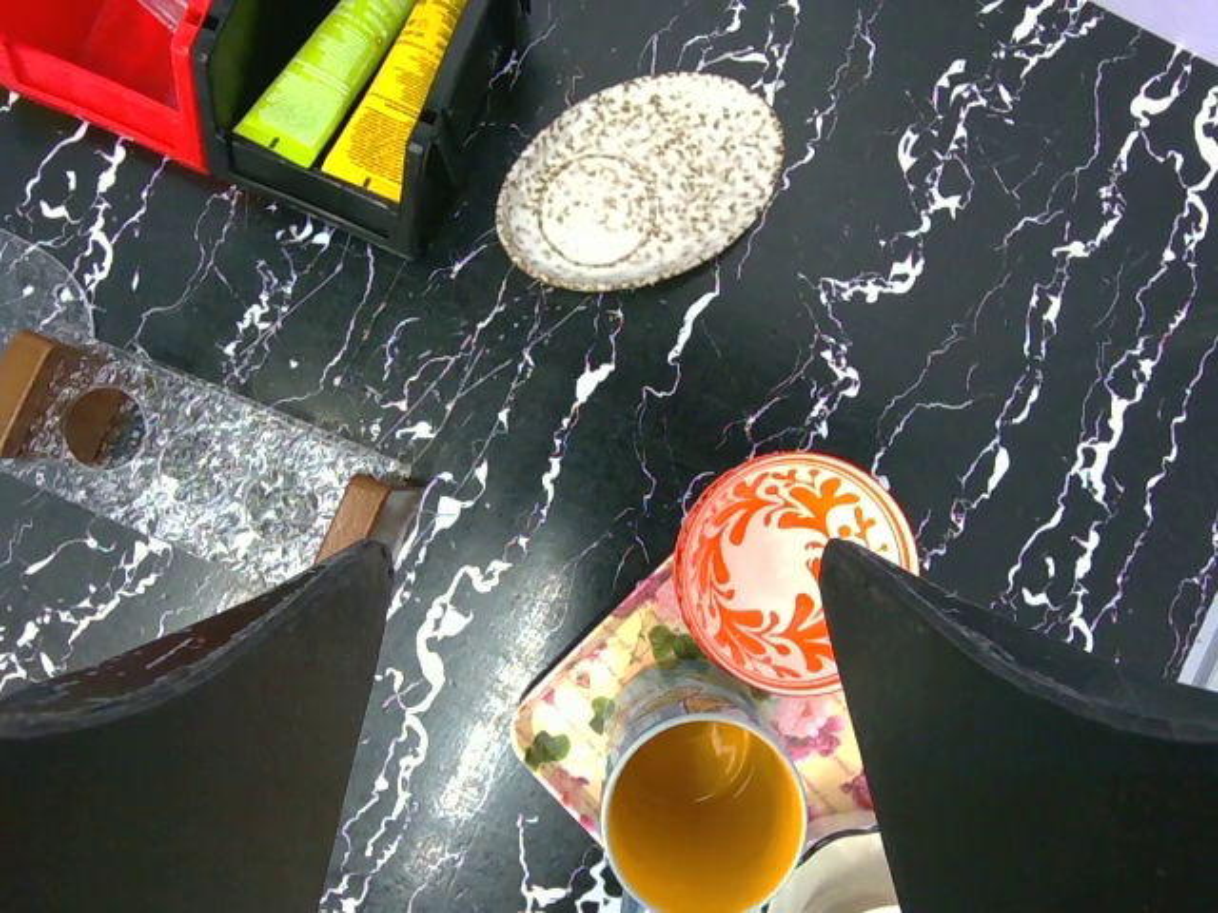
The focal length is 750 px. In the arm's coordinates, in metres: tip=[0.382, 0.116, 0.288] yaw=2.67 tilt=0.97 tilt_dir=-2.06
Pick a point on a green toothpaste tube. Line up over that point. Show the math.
Green toothpaste tube: pixel (311, 96)
Spot straight below the gripper: (600, 545)
Error right in the picture ≈ -0.151 m
Error up in the picture ≈ 0.234 m
Picture right, in the arm's axes = (cos(yaw), sin(yaw)) = (cos(2.67), sin(2.67)) = (-0.891, 0.454)
Picture up, in the arm's axes = (-sin(yaw), cos(yaw)) = (-0.454, -0.891)
Move = error right · picture right + error up · picture up = -0.151 · (-0.891, 0.454) + 0.234 · (-0.454, -0.891) = (0.028, -0.277) m
New position = tip + move = (0.382, 0.116) + (0.028, -0.277) = (0.410, -0.161) m
Distance to move = √(0.028² + (-0.277)²) = 0.278 m
Lined up before the move (within 0.02 m)? 0.278 ≥ 0.02, so no
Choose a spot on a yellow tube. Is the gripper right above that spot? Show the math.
Yellow tube: pixel (366, 156)
Spot straight below the gripper: (600, 545)
Error right in the picture ≈ -0.121 m
Error up in the picture ≈ 0.201 m
Picture right, in the arm's axes = (cos(yaw), sin(yaw)) = (cos(2.67), sin(2.67)) = (-0.891, 0.454)
Picture up, in the arm's axes = (-sin(yaw), cos(yaw)) = (-0.454, -0.891)
Move = error right · picture right + error up · picture up = -0.121 · (-0.891, 0.454) + 0.201 · (-0.454, -0.891) = (0.017, -0.234) m
New position = tip + move = (0.382, 0.116) + (0.017, -0.234) = (0.399, -0.118) m
Distance to move = √(0.017² + (-0.234)²) = 0.235 m
Lined up (within 0.02 m)? 0.235 ≥ 0.02, so no
